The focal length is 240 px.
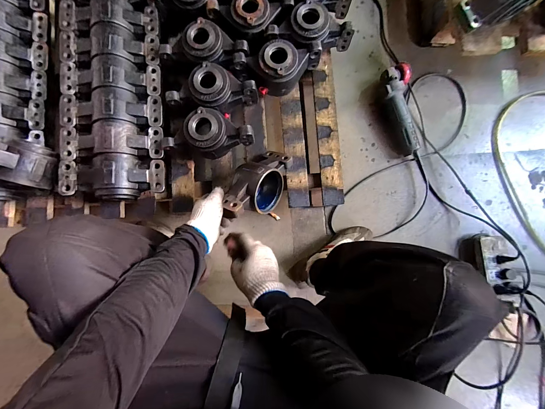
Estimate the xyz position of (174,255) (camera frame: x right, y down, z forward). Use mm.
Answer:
(-156, 81, 384)

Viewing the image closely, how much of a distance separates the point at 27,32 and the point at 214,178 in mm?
633

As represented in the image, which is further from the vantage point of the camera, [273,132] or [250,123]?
[273,132]

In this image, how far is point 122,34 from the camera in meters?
0.621

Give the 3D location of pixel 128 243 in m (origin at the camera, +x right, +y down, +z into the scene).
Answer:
(-0.222, 0.060, 0.376)

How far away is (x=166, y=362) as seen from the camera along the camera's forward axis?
362 millimetres

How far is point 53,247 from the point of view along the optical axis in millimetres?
289

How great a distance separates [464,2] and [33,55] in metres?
1.118

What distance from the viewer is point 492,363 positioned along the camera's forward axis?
2.217 feet

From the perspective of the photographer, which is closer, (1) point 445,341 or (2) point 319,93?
(1) point 445,341

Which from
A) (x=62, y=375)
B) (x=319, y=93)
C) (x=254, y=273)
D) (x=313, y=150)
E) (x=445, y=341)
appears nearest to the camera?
(x=62, y=375)

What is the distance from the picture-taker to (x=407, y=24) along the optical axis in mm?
783

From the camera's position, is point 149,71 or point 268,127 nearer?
point 149,71

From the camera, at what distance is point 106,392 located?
0.234 meters

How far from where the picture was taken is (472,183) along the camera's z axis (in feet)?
2.394

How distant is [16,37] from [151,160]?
49.2cm

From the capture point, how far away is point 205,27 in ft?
1.956

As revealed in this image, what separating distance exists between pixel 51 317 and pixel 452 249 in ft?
2.949

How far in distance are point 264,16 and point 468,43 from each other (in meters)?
0.539

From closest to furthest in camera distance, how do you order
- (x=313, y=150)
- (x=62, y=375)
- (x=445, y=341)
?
1. (x=62, y=375)
2. (x=445, y=341)
3. (x=313, y=150)

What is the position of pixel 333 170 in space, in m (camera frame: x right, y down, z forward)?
(0.166, -0.092, 0.662)

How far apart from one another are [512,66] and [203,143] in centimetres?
94.5

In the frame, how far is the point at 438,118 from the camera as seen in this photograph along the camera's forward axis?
2.440 feet
